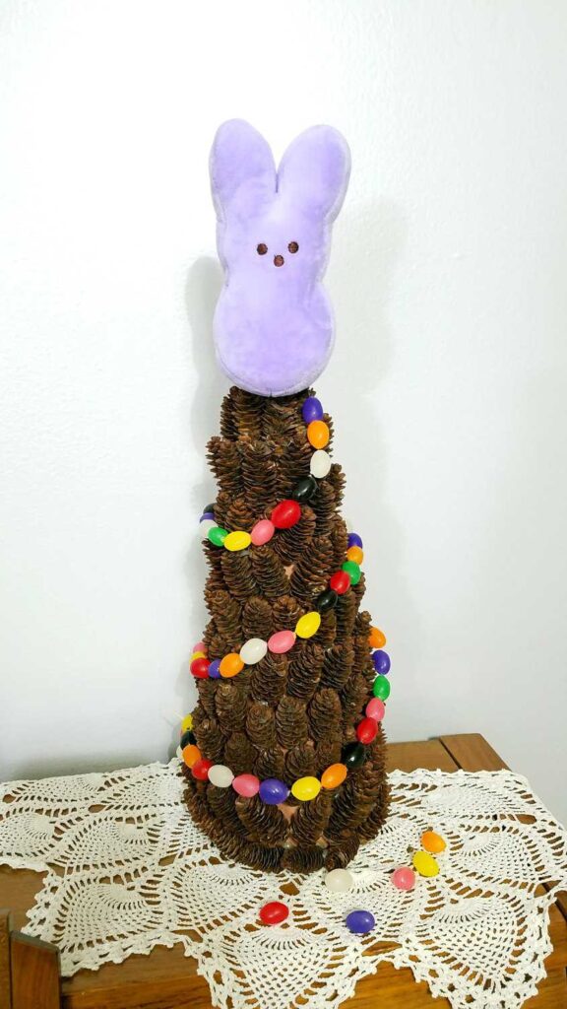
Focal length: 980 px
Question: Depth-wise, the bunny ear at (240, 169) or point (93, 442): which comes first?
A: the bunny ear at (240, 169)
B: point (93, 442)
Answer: A

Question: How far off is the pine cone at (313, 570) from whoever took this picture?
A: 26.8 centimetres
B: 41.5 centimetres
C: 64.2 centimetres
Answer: C

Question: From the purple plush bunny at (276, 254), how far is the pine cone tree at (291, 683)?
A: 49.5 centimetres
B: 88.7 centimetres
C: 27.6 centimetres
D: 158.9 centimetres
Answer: C

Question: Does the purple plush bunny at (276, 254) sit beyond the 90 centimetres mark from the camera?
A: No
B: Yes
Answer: A

